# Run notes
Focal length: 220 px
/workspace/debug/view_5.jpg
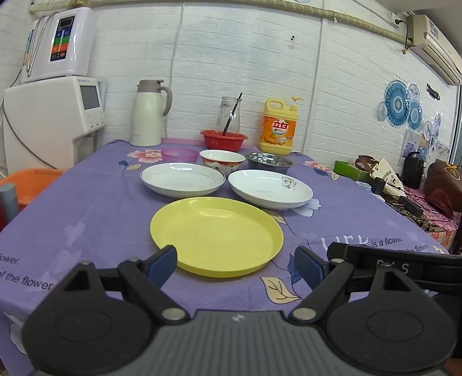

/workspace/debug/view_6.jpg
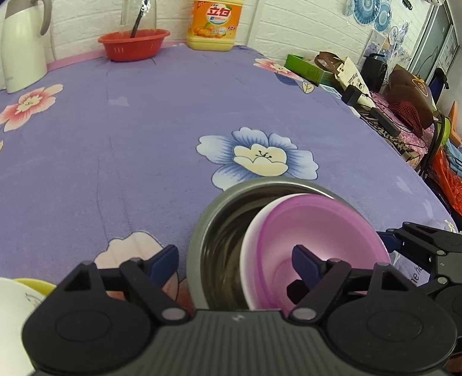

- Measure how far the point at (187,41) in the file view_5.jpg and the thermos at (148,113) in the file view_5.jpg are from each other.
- Approx. 14 inches.
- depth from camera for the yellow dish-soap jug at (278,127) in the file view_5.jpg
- Approx. 35 inches.
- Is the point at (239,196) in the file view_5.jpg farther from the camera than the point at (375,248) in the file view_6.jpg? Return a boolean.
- True
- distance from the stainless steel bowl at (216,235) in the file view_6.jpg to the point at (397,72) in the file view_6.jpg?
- Approx. 63 inches.
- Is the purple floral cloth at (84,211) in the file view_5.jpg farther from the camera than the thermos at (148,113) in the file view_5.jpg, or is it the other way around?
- The thermos.
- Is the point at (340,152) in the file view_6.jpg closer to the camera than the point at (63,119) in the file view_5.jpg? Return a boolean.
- True
